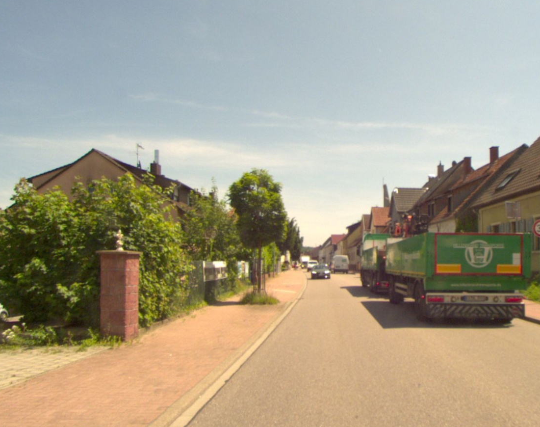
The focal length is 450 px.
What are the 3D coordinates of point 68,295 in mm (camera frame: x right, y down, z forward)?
(-3712, 1596, 8928)

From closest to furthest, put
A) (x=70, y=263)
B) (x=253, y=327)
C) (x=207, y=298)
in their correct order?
(x=70, y=263)
(x=253, y=327)
(x=207, y=298)

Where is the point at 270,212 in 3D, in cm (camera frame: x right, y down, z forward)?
(14, 4, 1628)

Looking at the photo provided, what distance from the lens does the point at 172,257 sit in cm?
1088

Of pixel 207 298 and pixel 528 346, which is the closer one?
pixel 528 346

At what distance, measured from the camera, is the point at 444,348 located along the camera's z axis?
312 inches

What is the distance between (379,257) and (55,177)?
1102 inches

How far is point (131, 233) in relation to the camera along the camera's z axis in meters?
9.88

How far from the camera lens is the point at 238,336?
10169 millimetres

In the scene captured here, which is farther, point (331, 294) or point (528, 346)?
point (331, 294)

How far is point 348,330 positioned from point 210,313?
544 cm

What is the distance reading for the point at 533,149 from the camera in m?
25.3

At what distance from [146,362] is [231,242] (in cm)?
1294

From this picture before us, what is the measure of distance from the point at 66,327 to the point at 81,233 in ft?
7.04

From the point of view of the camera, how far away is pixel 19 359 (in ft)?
26.8

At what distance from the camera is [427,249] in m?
9.81

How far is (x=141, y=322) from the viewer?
31.9 ft

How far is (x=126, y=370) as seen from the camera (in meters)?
7.12

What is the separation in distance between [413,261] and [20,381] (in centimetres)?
881

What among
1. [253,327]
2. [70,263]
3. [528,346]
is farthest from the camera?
[253,327]

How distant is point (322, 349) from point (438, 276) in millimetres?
3004

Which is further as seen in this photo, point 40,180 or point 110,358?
point 40,180

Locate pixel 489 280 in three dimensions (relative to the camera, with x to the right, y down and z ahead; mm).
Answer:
(4767, 1435, 8997)
